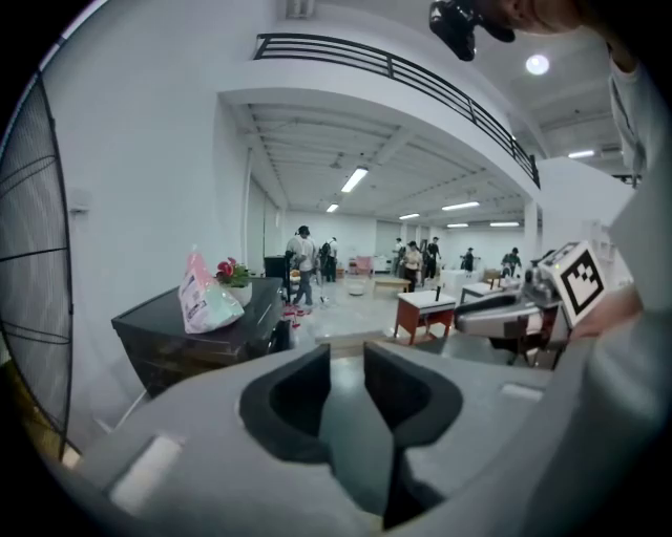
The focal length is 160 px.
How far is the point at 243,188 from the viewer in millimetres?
1869

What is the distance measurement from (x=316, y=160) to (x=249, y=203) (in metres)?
1.473

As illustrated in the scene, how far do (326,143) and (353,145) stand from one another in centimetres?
41.8

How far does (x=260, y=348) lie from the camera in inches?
14.39

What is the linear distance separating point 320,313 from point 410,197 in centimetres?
397.4

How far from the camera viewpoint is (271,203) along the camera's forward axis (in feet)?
14.040

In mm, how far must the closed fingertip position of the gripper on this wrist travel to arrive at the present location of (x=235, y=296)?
464

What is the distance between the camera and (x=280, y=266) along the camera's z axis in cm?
283.6

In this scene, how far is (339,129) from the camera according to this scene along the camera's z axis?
67.49 inches

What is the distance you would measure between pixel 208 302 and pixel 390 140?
259.3cm

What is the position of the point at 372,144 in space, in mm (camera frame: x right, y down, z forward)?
(481, -1817, 1995)

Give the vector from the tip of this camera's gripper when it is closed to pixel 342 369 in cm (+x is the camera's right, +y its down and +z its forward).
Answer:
(1.6, 83.7, 109.4)

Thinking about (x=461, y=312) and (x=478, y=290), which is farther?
(x=478, y=290)

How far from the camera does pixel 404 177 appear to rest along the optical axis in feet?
9.826

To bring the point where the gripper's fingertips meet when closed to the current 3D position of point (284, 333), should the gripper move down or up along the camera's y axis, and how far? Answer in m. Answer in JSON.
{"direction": "down", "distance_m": 0.217}

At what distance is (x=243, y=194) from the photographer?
189.4 centimetres

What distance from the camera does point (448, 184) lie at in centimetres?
282.6

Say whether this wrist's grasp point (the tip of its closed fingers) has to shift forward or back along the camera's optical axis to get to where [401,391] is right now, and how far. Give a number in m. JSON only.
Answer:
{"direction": "back", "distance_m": 0.045}

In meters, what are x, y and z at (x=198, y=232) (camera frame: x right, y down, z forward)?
(-1.138, -0.270, 1.014)

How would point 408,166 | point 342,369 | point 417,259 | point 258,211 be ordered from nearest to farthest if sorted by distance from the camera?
1. point 342,369
2. point 408,166
3. point 258,211
4. point 417,259

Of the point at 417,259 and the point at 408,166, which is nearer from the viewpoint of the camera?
the point at 408,166

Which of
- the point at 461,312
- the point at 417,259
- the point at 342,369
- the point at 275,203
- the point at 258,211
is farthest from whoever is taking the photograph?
the point at 275,203

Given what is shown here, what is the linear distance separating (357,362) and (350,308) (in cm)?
169.3

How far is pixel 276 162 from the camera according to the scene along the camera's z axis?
104.37 inches

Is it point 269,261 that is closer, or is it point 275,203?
point 269,261

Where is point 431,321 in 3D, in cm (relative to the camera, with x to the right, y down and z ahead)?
(111.3, 68.6, 172.0)

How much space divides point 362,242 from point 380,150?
333.4cm
